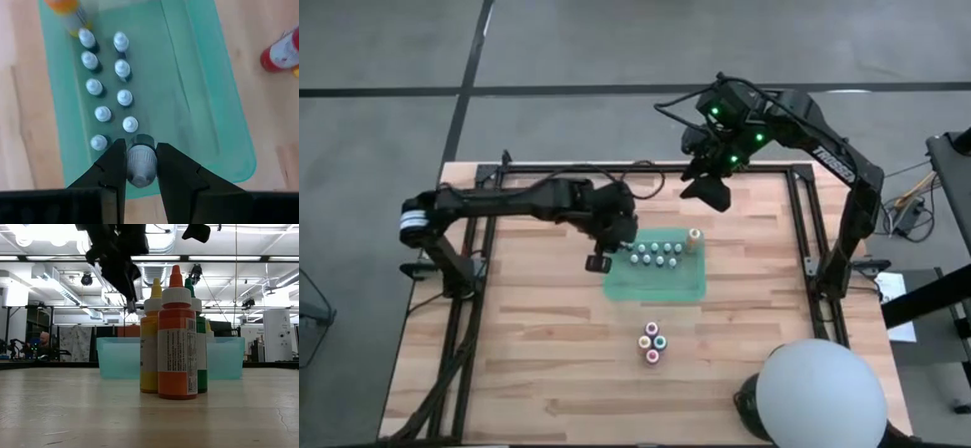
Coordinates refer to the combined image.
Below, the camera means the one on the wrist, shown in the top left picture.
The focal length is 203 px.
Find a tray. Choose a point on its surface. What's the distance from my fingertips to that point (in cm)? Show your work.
Where the fingertips would meet: pixel (143, 149), depth ≈ 11.0 cm
Tray: pixel (204, 106), depth ≈ 25.8 cm
Ahead = object depth − fingertip depth = 25.8 − 11.0 = 14.8 cm
Right of the fingertips ≈ 9.2 cm
Down from the fingertips ≈ -2.9 cm
Total distance = √(ahead² + right² + down²) = √(14.8² + 9.2² + (-2.9)²) = 17.7 cm
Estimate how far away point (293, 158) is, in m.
0.241
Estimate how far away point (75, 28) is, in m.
0.257
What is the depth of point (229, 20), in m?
0.264
